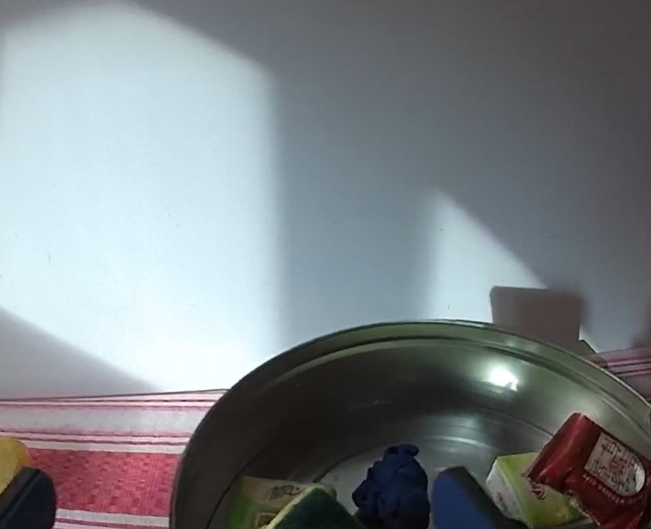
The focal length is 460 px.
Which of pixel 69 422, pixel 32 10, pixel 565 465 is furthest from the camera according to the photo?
pixel 69 422

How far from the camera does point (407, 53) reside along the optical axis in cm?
26.7

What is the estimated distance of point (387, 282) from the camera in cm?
31.9

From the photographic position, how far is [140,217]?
274mm

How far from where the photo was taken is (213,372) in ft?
1.051

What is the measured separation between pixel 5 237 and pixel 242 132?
0.178 metres

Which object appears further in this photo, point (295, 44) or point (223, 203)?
point (223, 203)

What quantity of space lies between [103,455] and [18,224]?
0.169m

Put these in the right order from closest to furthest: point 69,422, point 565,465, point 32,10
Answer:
1. point 565,465
2. point 32,10
3. point 69,422

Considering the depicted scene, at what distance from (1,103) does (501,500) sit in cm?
38.4

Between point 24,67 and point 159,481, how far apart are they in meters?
0.276

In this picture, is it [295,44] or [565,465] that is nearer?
[565,465]

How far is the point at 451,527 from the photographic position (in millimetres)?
92

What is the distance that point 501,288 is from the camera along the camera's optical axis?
33.7 cm

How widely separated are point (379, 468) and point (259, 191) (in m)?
0.178

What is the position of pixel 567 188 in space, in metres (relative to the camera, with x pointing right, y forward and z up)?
(0.191, 0.317, 0.066)

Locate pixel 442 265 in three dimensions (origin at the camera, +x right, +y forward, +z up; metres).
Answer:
(0.085, 0.322, 0.001)

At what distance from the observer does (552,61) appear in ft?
0.921

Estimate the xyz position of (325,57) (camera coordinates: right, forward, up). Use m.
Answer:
(0.005, 0.260, 0.128)

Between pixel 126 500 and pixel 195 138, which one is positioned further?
pixel 195 138

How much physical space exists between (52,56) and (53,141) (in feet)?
0.189

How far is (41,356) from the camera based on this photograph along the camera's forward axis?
291mm

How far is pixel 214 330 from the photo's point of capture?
0.309 meters
